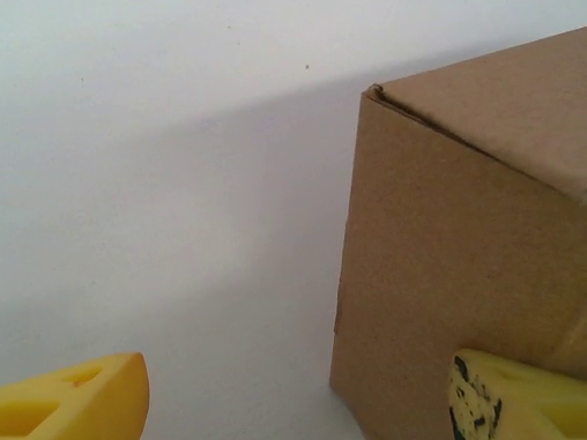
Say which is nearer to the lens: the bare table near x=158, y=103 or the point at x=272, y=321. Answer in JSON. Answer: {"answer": "point at x=272, y=321"}
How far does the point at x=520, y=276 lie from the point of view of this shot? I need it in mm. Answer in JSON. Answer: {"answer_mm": 70}
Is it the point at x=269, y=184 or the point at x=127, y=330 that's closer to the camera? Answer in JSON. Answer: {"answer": "point at x=127, y=330"}
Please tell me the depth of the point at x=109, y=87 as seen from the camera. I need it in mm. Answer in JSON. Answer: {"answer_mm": 179}
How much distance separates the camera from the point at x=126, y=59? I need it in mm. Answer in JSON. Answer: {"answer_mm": 187}
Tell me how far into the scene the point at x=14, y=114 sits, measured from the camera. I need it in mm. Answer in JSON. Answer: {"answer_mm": 165}
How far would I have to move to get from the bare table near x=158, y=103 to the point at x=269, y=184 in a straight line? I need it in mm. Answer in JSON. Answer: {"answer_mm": 56}
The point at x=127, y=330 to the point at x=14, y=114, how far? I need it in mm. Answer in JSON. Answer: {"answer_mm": 93}
